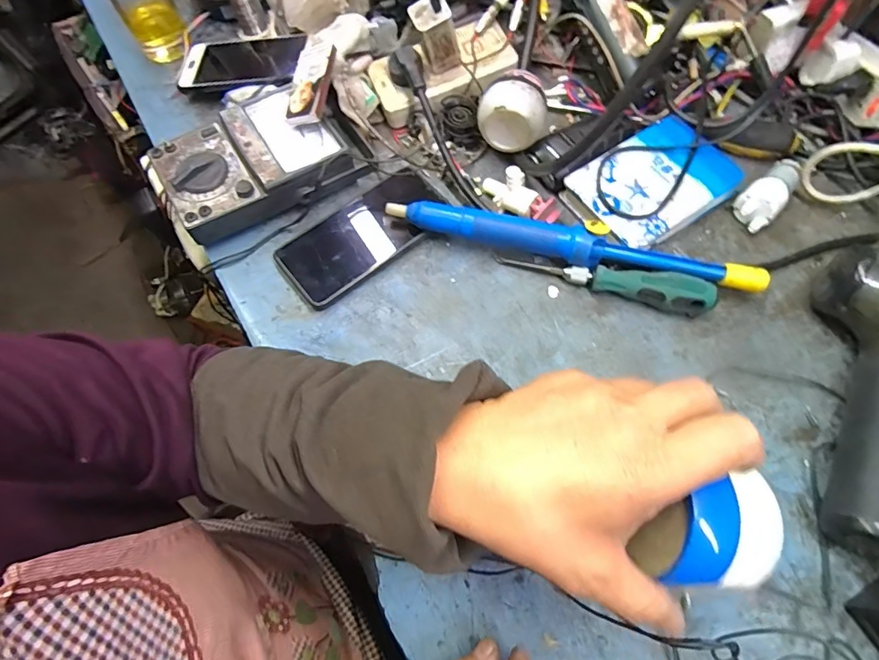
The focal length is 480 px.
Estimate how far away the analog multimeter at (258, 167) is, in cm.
46.7
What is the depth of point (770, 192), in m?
0.44
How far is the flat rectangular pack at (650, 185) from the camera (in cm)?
45.3
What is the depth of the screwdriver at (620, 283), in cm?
41.7
